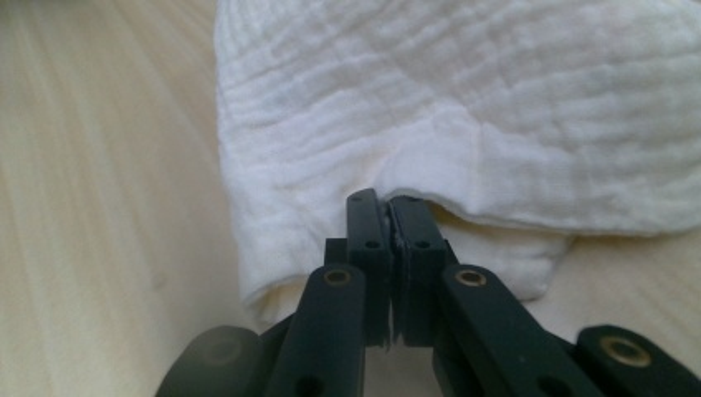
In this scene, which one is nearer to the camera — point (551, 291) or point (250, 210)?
point (551, 291)

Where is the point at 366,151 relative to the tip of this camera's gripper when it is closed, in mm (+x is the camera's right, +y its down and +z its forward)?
(-4, -21, 2)

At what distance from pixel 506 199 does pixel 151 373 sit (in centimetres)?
11.5

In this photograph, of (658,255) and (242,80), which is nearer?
(658,255)

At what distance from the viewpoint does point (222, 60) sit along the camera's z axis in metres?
0.160

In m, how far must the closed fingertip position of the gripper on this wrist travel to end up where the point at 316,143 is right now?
0.032

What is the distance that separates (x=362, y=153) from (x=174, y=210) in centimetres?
7.5

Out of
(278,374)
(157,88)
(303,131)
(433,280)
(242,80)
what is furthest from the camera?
(157,88)

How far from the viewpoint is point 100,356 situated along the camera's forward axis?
114 mm

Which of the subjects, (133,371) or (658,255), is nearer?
(658,255)

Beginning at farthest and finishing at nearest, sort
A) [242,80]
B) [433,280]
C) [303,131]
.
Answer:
[242,80] → [303,131] → [433,280]

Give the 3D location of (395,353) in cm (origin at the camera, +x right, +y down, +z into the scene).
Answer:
(1.1, 3.8, 8.9)

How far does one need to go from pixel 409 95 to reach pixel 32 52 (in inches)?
8.78

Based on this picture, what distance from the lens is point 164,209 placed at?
13.5 centimetres

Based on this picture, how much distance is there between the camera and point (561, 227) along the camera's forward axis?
8.9 centimetres

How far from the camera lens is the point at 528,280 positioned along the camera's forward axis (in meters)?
0.086

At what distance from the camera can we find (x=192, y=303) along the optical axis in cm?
11.6

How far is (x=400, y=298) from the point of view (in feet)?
0.255

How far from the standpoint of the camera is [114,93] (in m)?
0.172

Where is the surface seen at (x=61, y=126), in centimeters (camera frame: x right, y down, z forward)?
(-13.6, -3.4, 16.9)

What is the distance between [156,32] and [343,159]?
0.146m

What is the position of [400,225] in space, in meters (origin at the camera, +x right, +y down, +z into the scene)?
(0.012, 0.006, 0.084)

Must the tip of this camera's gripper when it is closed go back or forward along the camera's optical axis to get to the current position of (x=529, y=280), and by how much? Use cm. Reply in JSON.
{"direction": "back", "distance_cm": 2.6}

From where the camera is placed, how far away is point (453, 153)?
0.104m

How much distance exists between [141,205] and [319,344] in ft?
0.376

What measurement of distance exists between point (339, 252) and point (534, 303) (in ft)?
0.161

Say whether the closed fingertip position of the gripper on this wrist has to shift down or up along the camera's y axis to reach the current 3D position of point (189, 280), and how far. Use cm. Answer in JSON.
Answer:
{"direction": "down", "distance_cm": 2.1}
